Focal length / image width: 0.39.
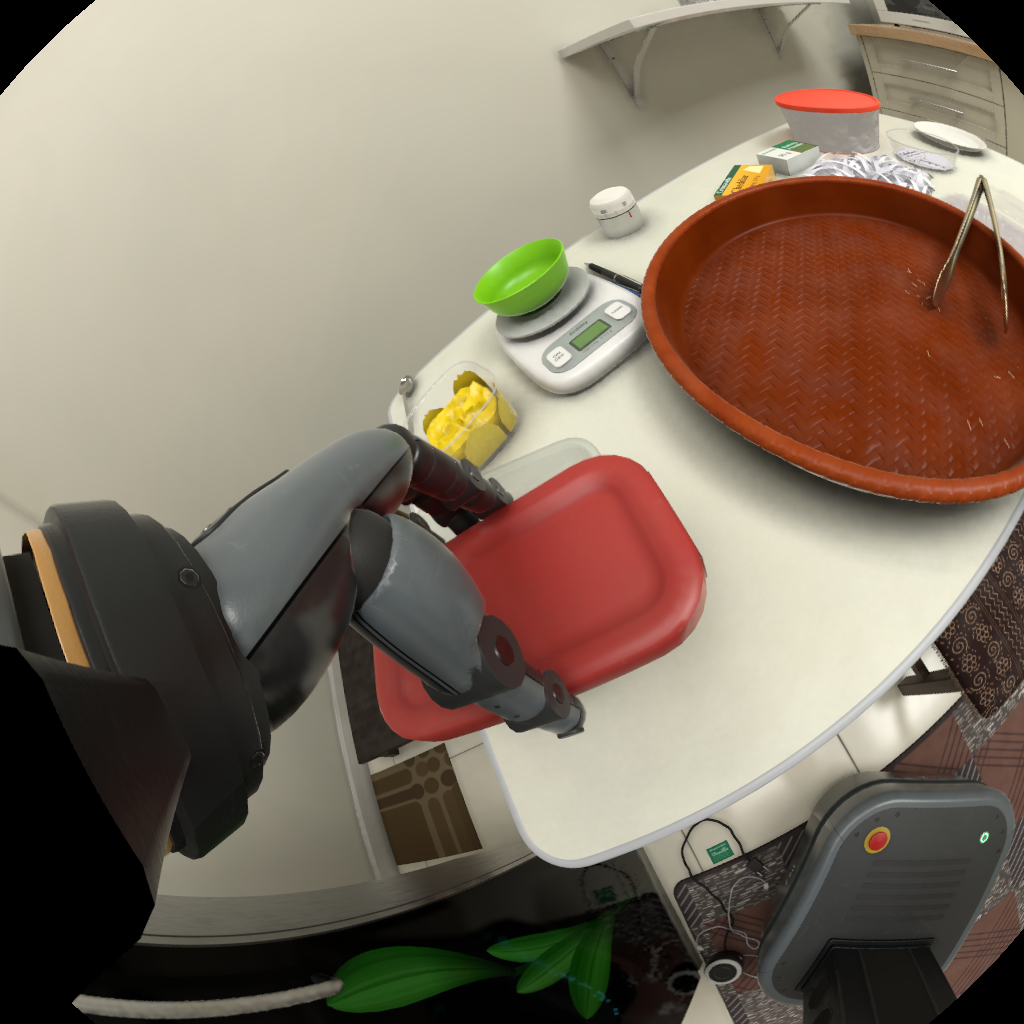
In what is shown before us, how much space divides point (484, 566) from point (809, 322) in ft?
1.054

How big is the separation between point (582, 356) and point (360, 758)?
4.295ft

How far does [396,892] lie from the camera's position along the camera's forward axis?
1.270ft

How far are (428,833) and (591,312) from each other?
1.393 m

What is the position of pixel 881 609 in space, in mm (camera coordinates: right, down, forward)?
(209, 55, 151)

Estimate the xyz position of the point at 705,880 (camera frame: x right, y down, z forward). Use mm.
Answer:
(429, 817, 534)

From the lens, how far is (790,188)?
0.846ft

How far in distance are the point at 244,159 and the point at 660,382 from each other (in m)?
0.830

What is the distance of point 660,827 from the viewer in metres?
0.170

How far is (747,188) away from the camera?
0.281 meters

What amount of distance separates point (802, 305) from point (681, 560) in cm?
29.4

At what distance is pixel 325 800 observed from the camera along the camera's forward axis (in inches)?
38.00

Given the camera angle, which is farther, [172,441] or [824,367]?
[172,441]

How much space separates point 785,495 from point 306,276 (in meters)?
0.859

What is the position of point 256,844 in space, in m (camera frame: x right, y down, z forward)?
(-0.715, 0.931, 0.667)

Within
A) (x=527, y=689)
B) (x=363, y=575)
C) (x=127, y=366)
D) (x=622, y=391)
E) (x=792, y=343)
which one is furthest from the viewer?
(x=127, y=366)

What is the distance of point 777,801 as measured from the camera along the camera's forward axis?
0.553 meters

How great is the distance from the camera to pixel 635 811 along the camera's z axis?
18.3cm

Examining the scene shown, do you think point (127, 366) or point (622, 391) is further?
point (127, 366)

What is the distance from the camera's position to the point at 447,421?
1.332ft

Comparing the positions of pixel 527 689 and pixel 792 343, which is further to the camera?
pixel 792 343

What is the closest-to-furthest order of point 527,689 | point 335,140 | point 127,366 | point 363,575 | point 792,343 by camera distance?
point 363,575 < point 527,689 < point 792,343 < point 335,140 < point 127,366

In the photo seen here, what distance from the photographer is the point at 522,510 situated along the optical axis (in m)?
0.192
